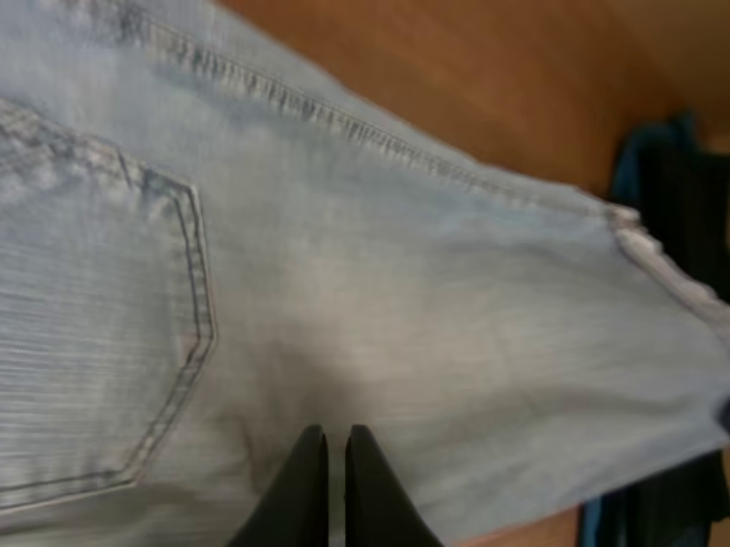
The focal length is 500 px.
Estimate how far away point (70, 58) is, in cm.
17.9
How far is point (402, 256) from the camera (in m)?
0.28
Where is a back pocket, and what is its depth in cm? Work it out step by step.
Location: (34, 331)
Edges: (34, 114), (34, 503)
Span in the image = 503 - 114 = 389 px
Real span ~ 13.4 cm
Distance = focal length * real span / span in the image = 500 * 13.4 / 389 = 17.2 cm
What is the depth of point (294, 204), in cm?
24.0
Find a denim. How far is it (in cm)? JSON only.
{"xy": [186, 265], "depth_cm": 20.4}
